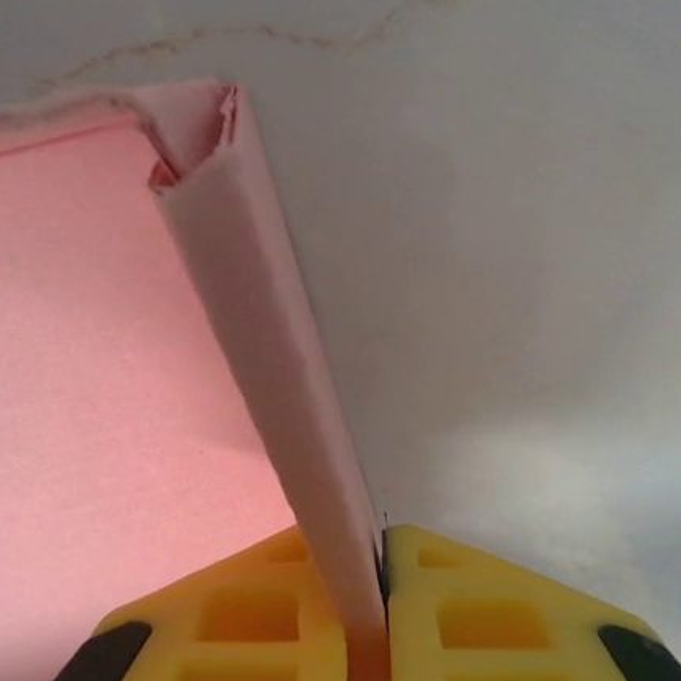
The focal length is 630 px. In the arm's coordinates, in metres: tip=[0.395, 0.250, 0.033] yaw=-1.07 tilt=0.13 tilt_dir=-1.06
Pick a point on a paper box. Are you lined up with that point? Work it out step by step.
Paper box: pixel (256, 346)
Spot straight below the gripper: (361, 484)
Offset right in the image ≈ -0.014 m
Offset up in the image ≈ 0.046 m
Image right, in the arm's axes = (cos(yaw), sin(yaw)) = (cos(-1.07), sin(-1.07)) = (0.480, -0.877)
Image up, in the arm's axes = (-sin(yaw), cos(yaw)) = (0.877, 0.480)
Move = offset right × image right + offset up × image up = -0.014 × (0.480, -0.877) + 0.046 × (0.877, 0.480) = (0.034, 0.034) m
Target = tip + move = (0.395, 0.250) + (0.034, 0.034) = (0.429, 0.284) m
Length of the move = √(0.034² + 0.034²) = 0.048 m
Lined up (within 0.02 m)? 0.048 ≥ 0.02, so no
